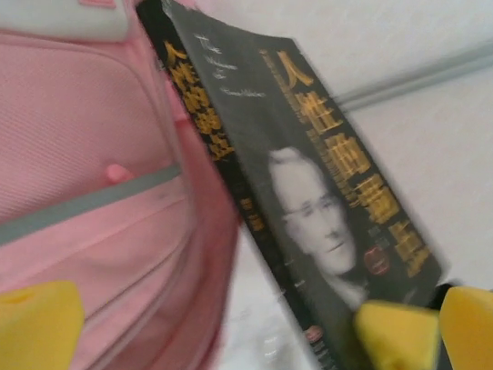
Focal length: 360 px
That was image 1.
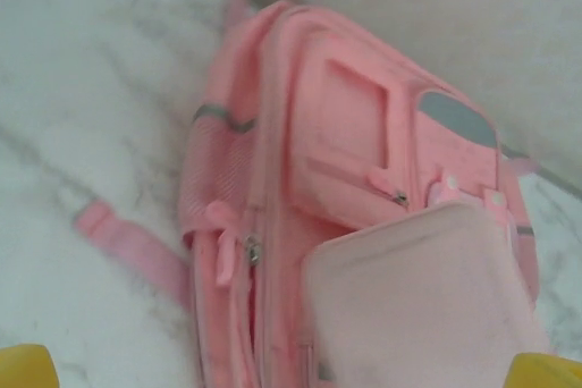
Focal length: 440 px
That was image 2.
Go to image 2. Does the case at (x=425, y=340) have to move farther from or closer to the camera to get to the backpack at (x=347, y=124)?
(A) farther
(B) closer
A
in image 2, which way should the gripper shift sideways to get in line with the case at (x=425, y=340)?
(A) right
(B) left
A
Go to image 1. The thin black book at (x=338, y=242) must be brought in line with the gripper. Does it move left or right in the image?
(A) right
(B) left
B
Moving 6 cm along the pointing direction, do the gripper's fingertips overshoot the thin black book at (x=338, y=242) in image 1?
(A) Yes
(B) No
B
